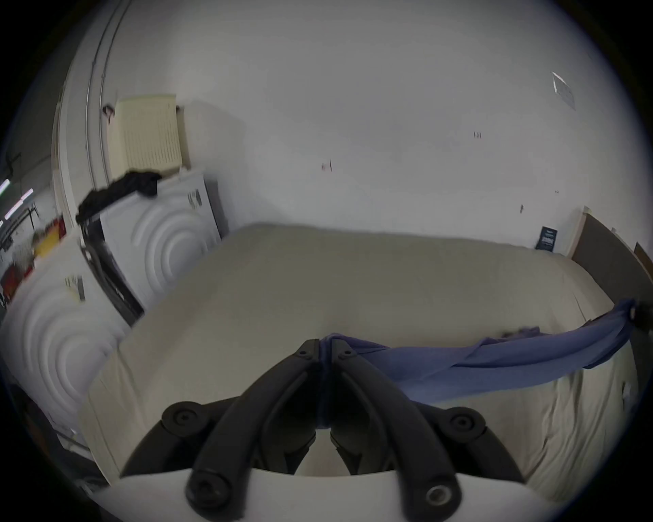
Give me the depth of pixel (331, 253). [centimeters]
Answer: around 64.1 centimetres
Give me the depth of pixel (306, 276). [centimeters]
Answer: around 54.0 centimetres
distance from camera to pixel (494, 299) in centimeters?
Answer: around 40.1 centimetres
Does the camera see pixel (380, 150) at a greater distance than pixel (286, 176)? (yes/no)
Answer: no
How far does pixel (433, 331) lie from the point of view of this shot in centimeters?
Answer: around 35.5 centimetres
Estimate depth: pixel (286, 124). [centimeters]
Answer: around 67.9 centimetres
